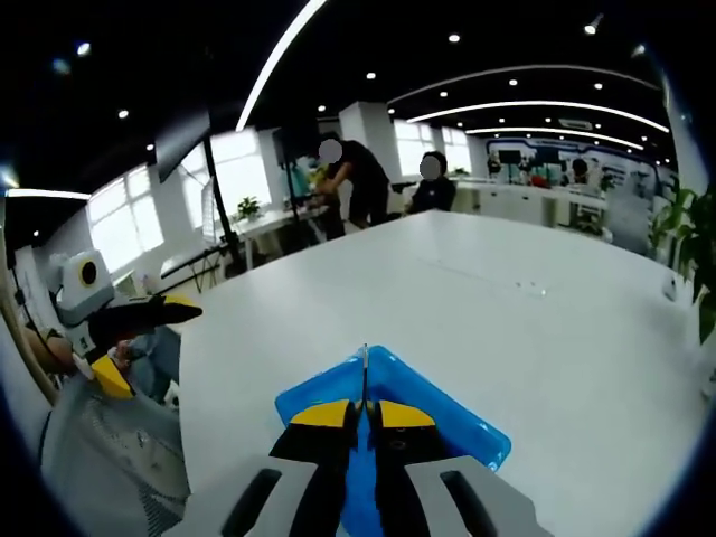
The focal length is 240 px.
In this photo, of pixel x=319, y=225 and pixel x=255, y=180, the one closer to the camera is pixel x=319, y=225.
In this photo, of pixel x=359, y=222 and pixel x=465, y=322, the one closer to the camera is pixel x=465, y=322.
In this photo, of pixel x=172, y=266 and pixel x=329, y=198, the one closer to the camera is pixel x=172, y=266.
